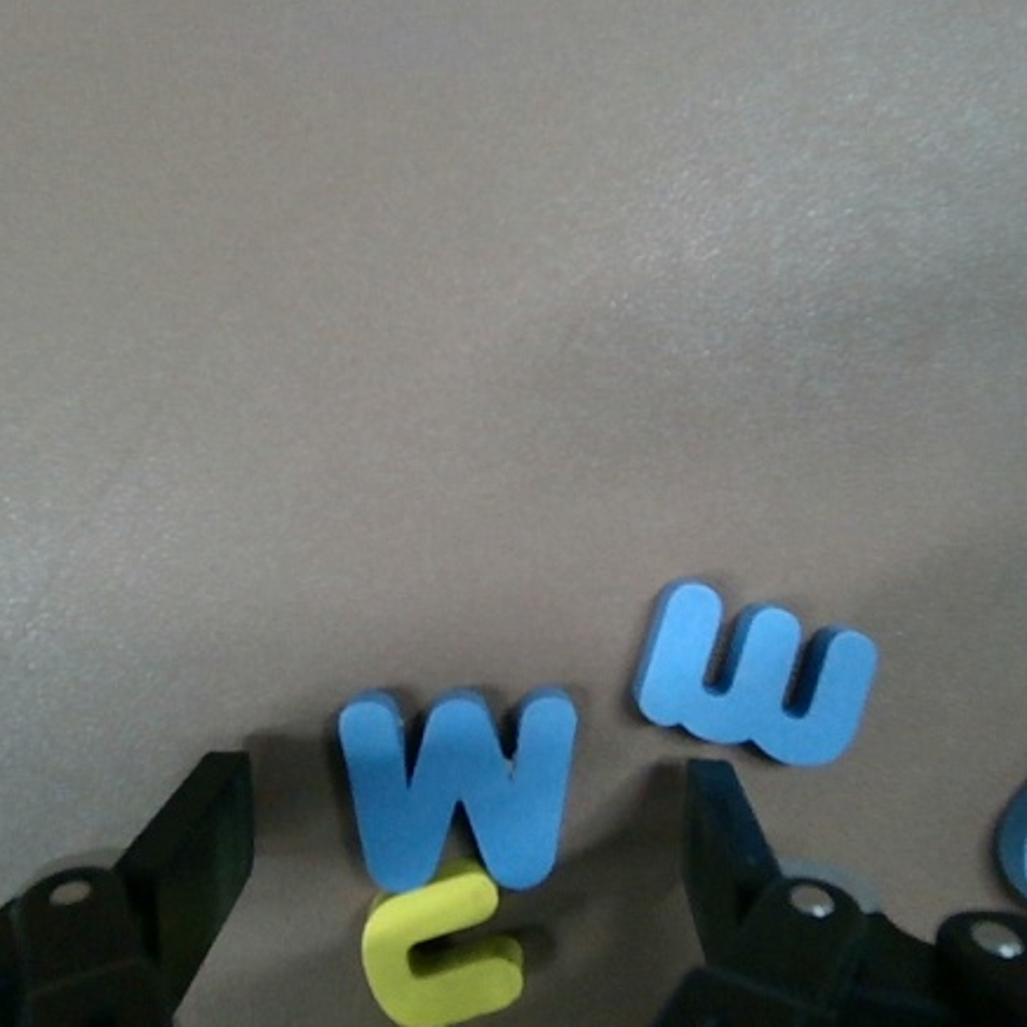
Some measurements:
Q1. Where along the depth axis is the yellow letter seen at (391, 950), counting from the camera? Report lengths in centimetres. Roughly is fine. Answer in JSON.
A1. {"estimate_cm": 15}

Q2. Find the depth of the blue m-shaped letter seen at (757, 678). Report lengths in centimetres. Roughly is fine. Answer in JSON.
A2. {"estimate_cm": 15}

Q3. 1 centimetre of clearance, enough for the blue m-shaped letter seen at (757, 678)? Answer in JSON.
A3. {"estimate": false}

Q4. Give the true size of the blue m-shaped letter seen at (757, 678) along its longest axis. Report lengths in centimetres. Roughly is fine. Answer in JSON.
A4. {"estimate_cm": 4}

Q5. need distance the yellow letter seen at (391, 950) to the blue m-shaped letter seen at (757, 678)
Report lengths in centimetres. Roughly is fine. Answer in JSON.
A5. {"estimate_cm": 7}

